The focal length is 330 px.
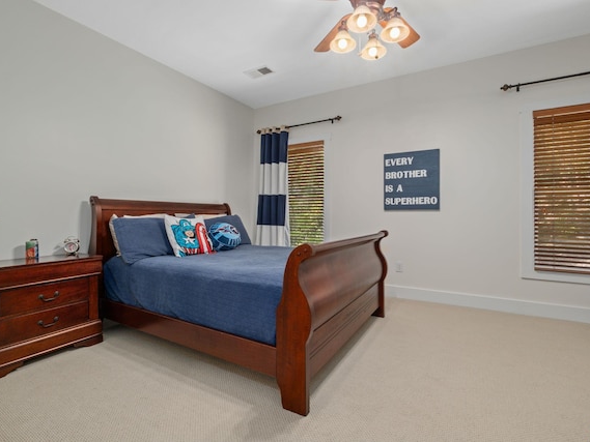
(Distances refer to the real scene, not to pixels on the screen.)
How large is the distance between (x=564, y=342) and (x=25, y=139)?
4.57 metres

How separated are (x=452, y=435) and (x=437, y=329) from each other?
4.53 ft

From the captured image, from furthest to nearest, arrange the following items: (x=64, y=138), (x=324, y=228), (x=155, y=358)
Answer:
1. (x=324, y=228)
2. (x=64, y=138)
3. (x=155, y=358)

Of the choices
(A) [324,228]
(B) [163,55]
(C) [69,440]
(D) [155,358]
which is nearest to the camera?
(C) [69,440]

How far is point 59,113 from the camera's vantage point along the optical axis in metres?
2.85

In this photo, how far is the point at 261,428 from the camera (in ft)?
5.46

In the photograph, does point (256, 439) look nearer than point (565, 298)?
Yes

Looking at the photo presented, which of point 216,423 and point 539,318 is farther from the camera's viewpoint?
point 539,318

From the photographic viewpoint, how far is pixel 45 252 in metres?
2.77

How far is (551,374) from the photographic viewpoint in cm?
211

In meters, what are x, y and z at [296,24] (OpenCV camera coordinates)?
(0.01, -1.73, 2.91)

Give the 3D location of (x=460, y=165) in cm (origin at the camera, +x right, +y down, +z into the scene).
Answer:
(183, -62, 361)

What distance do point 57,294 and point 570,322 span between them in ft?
14.3

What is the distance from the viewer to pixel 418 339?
8.79 feet

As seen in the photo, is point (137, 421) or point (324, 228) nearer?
point (137, 421)

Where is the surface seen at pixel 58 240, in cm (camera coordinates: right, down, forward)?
(-202, 17, 286)

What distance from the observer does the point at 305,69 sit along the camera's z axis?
378cm

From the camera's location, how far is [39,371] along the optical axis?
221cm

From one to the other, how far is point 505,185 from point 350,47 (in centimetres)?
221

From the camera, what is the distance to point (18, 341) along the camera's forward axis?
87.7 inches

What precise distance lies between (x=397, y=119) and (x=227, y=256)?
2.59 meters

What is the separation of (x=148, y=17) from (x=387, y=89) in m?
2.65

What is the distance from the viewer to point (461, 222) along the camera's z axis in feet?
11.8
